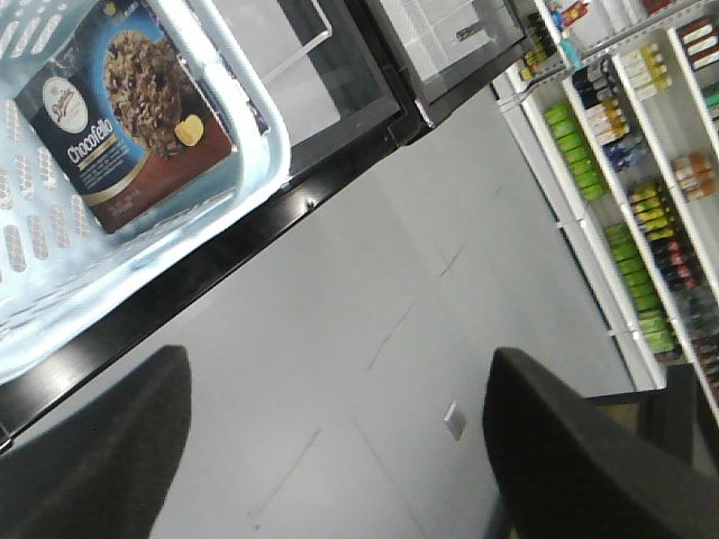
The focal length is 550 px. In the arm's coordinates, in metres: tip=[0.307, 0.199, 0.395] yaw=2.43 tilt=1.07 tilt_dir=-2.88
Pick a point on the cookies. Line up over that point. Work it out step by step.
Cookies: at (124, 111)
Where the gripper would land: left of the image
Offset right in the image ≈ 0.029 m
Offset up in the image ≈ 0.210 m
Image right, in the arm's axes = (cos(yaw), sin(yaw)) = (cos(2.43), sin(2.43)) = (-0.757, 0.653)
Image up, in the arm's axes = (-sin(yaw), cos(yaw)) = (-0.653, -0.757)
Move = offset right × image right + offset up × image up = 0.029 × (-0.757, 0.653) + 0.210 × (-0.653, -0.757) = (-0.159, -0.140) m
New position = tip + move = (0.307, 0.199) + (-0.159, -0.140) = (0.148, 0.059) m
Length of the move = √((-0.159)² + (-0.140)²) = 0.212 m
Lined up to begin with (within 0.02 m)? 0.212 ≥ 0.02, so no
